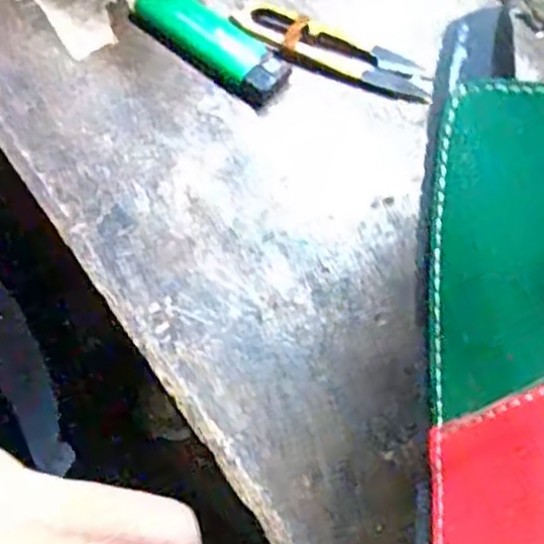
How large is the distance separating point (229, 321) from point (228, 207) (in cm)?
5.2

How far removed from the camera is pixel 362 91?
0.368 m

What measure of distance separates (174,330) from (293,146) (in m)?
0.101

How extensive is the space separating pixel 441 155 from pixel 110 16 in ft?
0.697

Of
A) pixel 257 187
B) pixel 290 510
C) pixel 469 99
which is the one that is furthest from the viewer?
pixel 257 187

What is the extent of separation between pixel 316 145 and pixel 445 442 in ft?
0.565

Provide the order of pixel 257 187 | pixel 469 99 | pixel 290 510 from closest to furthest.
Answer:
pixel 469 99 < pixel 290 510 < pixel 257 187

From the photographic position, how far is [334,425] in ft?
1.015

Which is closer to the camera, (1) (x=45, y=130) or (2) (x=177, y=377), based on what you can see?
(2) (x=177, y=377)

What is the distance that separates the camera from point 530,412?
8.37 inches

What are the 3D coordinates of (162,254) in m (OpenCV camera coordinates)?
(-0.046, -0.007, 0.333)

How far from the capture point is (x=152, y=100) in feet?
1.193

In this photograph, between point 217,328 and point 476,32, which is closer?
point 476,32

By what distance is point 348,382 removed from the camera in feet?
1.038

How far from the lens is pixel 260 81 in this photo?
14.00 inches

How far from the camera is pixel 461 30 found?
24.8cm

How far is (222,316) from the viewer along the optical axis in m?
0.323

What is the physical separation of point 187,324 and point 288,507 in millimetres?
81

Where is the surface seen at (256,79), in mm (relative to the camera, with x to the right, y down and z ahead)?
(-7, -88, 356)

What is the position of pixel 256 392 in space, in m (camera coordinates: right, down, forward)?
(-0.006, 0.047, 0.311)

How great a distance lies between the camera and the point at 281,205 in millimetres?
346

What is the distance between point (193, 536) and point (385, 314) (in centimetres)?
14.6
